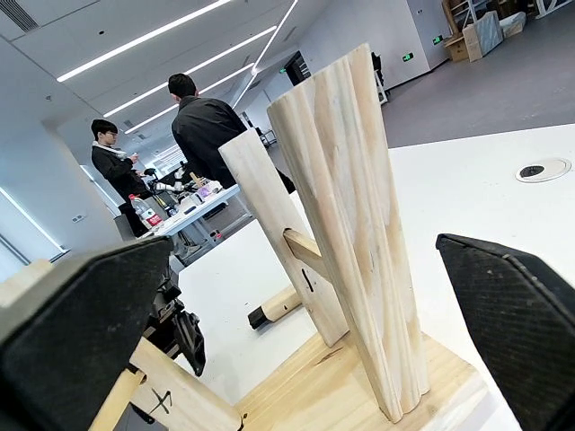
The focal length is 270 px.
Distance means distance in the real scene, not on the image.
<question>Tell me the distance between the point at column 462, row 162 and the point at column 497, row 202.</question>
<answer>151 mm.</answer>
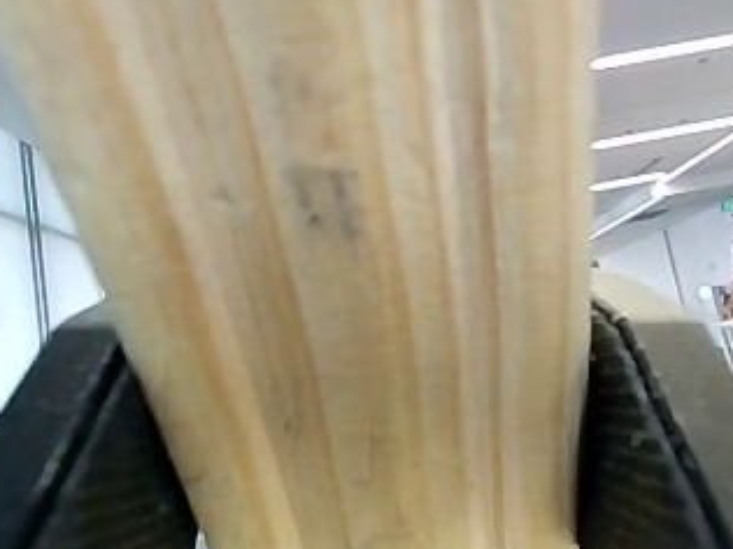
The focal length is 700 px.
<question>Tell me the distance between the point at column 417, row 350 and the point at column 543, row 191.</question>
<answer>19 mm.</answer>
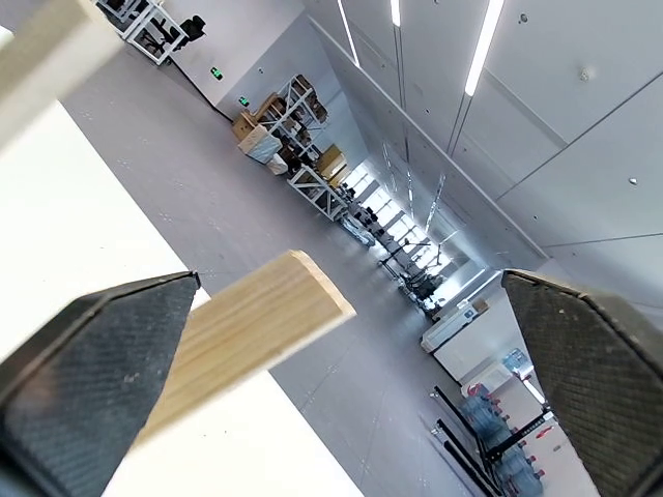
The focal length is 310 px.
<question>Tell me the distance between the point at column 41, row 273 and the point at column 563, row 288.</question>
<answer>409 mm.</answer>
